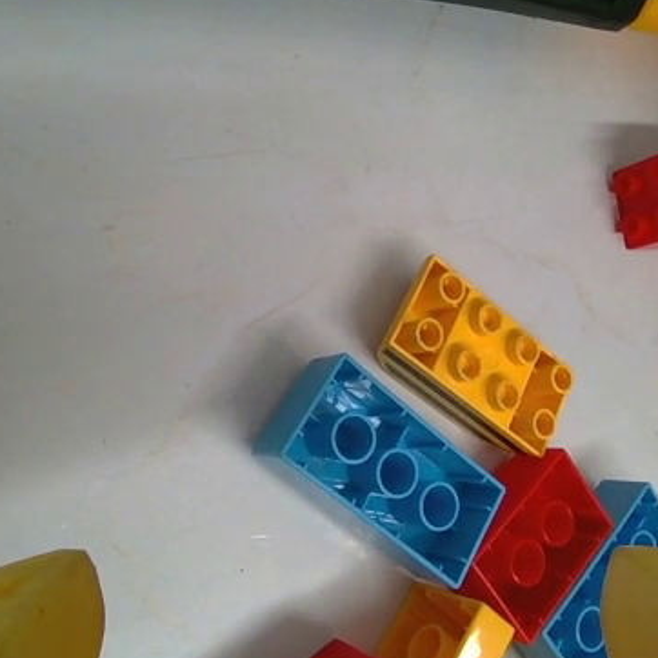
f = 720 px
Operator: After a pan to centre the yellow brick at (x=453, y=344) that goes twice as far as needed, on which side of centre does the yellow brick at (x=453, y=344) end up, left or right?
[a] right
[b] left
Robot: [b] left
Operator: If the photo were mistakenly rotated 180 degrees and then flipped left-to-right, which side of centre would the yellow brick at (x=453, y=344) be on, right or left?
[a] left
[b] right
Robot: [b] right
